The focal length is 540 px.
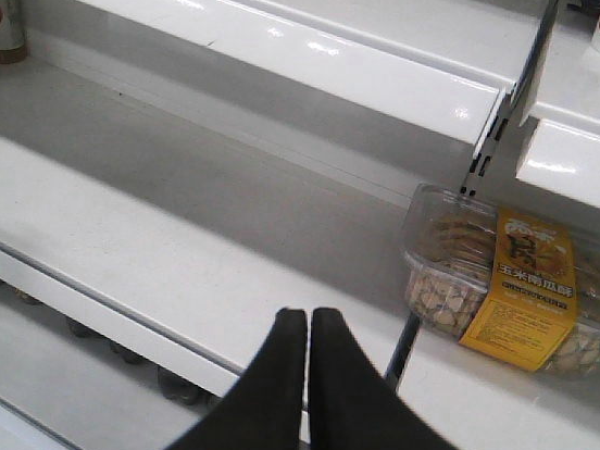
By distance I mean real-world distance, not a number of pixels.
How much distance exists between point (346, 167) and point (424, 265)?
272 millimetres

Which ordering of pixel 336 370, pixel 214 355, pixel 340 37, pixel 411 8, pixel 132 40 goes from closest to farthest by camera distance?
pixel 336 370 → pixel 340 37 → pixel 411 8 → pixel 214 355 → pixel 132 40

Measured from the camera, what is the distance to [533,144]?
0.765 ft

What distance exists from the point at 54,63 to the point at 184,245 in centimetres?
49.1

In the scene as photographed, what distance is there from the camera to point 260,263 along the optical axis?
1.895 feet

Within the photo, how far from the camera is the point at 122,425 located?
2.457ft

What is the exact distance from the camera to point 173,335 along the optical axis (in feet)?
1.586

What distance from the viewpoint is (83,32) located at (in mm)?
819

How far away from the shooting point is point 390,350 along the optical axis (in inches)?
20.01

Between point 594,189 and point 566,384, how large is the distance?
0.348m

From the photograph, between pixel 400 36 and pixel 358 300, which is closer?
pixel 400 36

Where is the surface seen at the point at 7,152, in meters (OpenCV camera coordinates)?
(-0.356, -0.088, 0.667)

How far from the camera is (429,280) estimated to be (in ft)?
1.607

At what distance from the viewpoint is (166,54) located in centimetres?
76.7

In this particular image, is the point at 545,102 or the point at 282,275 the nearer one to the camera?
the point at 545,102

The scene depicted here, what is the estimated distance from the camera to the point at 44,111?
2.498ft

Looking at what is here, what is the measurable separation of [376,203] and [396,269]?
0.413 feet

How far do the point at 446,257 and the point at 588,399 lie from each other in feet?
0.609

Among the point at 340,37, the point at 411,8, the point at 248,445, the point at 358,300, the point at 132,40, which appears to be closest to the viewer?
the point at 248,445

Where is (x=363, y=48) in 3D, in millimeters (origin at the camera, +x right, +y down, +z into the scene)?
(33, -91, 274)

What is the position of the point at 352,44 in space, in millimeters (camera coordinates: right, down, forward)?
(28, -94, 276)

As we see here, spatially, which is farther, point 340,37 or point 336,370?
point 340,37

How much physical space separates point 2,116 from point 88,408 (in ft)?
1.357
